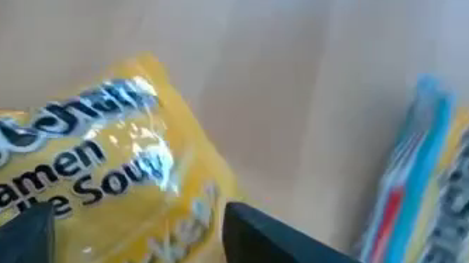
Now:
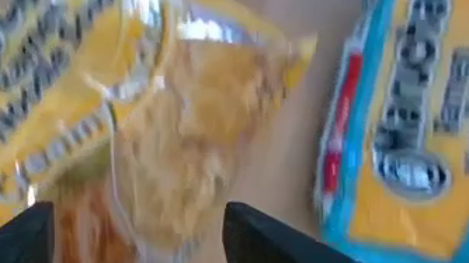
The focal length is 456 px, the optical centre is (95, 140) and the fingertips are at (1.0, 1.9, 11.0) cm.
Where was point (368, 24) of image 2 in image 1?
[411, 159]
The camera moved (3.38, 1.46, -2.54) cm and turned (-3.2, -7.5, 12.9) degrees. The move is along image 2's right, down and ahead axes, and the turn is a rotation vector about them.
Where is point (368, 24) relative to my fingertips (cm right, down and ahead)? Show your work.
Match in image 1: (411, 159)
Lens distortion: small
Without the rotation = (411, 159) rotated by (3.2, 7.5, -12.9) degrees = (502, 48)
Disparity in x = 502 − 368 = 134 px
Pixels from centre = 502 − 95 = 407 px
Depth = (focal length × move right − pixels from centre × move ahead) / disparity = (456 × 3.38 − 407 × (-2.54)) / 134 = (1541.28 − (-1033.78)) / 134 = 2575.06 / 134 = 19.2 cm
Right of the camera = (x − centre x) × depth / focal length = (368 − 95) × 19.2 / 456 = 11.5 cm
Down from the camera = (y − centre y) × depth / focal length = (24 − 140) × 19.2 / 456 = -4.9 cm
Offset = (right, down, depth) − fingertips = (11.5, -4.9, 19.2) − (1.0, 1.9, 11.0) = (10.5, -6.8, 8.2) cm
Would closing now pinch that exact spot? no
